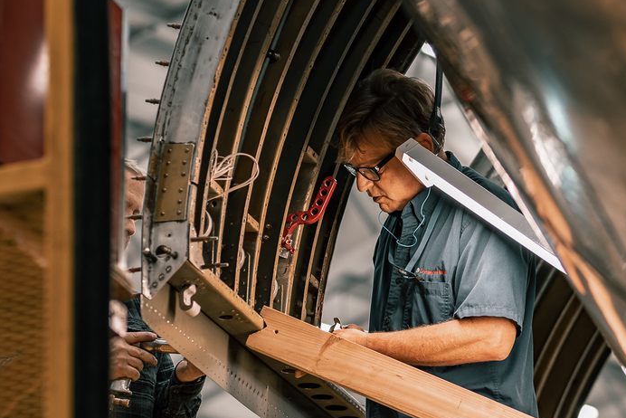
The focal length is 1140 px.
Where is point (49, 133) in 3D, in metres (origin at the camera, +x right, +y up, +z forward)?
(-0.47, 0.14, 2.10)

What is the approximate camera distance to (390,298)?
4599 mm

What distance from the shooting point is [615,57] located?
4.39ft

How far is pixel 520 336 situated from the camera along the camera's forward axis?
14.3ft

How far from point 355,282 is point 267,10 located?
42.0 ft

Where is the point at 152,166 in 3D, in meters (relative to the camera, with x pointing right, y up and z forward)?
(-0.70, 0.18, 5.03)

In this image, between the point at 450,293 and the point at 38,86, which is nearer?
the point at 38,86

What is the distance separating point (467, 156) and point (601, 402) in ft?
18.2

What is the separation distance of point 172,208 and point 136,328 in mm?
778

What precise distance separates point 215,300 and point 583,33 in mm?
3660

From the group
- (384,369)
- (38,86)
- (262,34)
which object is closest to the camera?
(38,86)

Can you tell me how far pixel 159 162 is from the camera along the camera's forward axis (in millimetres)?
5048

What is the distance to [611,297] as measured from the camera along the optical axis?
1892 millimetres

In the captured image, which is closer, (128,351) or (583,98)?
(583,98)

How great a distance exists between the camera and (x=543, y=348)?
316 inches

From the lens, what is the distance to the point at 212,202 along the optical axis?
5482 mm

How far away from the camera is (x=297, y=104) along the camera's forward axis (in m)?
6.24

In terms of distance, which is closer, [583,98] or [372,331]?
[583,98]

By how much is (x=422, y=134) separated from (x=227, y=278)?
4.54ft

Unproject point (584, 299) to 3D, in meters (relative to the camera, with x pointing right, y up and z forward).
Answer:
(0.52, -0.17, 2.16)

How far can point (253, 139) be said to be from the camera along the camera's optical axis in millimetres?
5946

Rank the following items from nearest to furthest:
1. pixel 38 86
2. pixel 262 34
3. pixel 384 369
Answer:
pixel 38 86 → pixel 384 369 → pixel 262 34

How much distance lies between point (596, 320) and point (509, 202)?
7.55 feet
